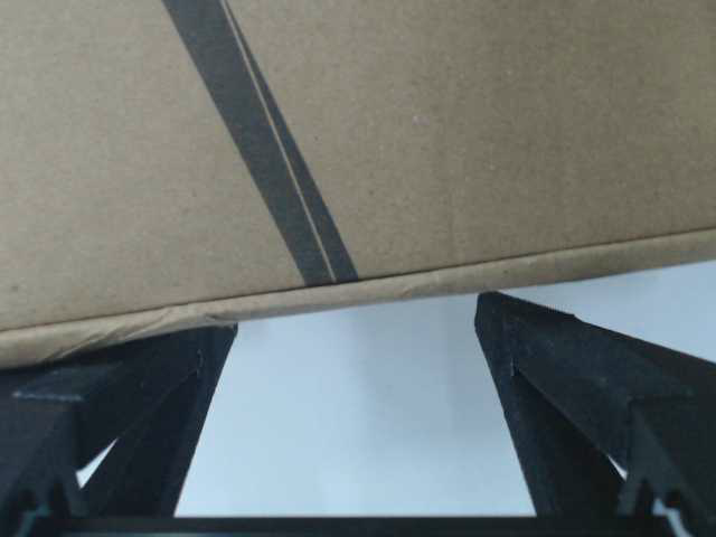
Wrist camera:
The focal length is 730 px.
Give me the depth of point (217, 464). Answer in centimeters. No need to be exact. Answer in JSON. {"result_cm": 27}
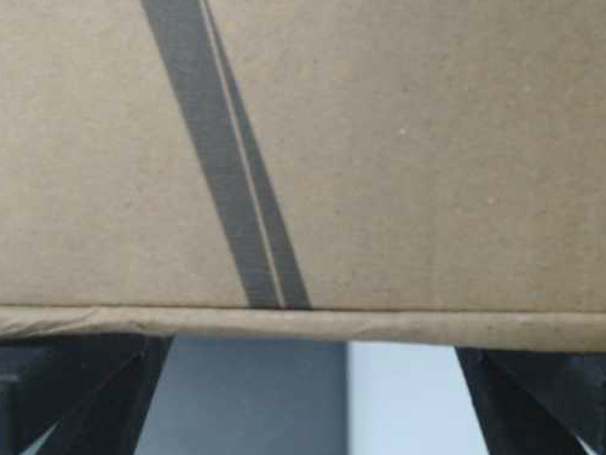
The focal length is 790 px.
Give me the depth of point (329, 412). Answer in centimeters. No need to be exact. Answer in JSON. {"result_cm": 32}
